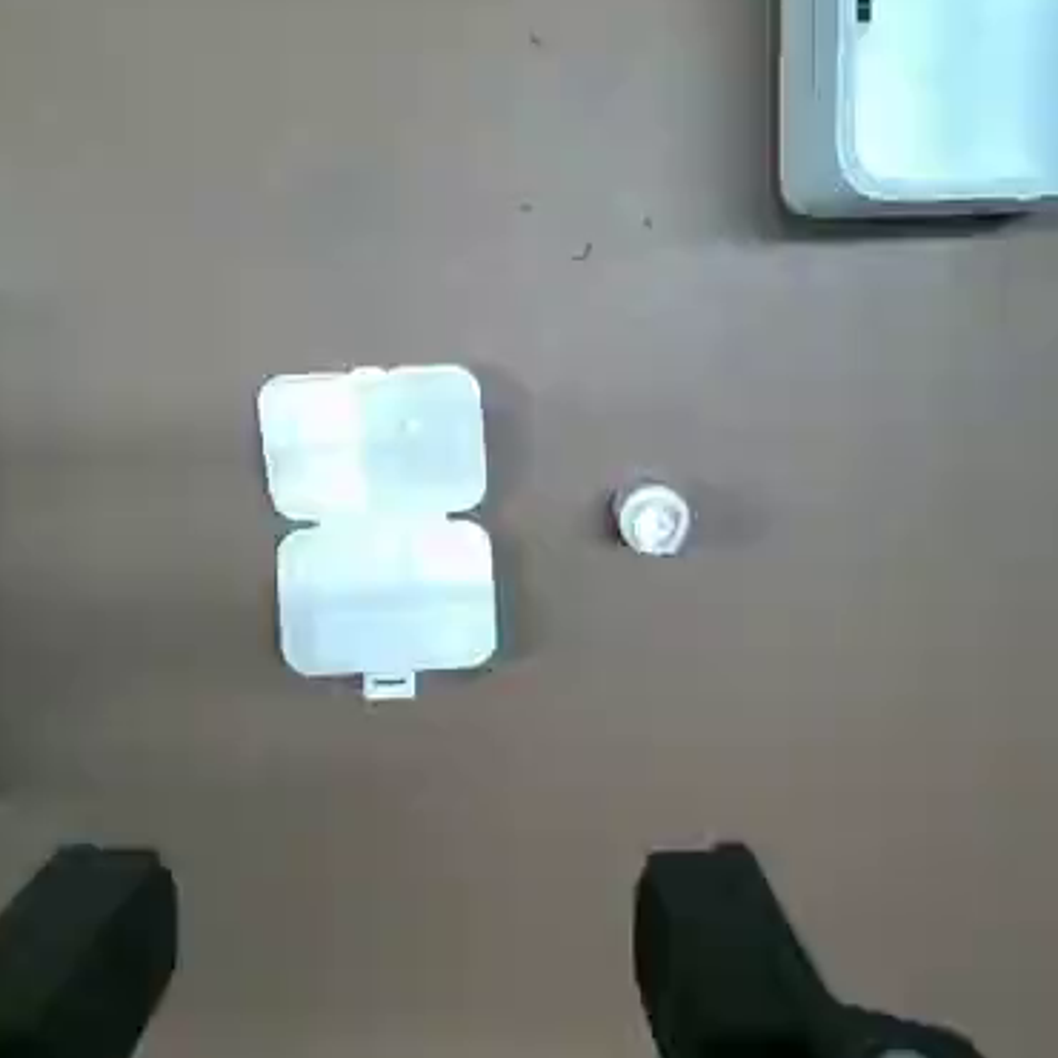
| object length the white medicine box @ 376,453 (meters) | 0.163 |
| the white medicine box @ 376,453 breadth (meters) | 0.100 |
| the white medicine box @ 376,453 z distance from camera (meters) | 0.552 |
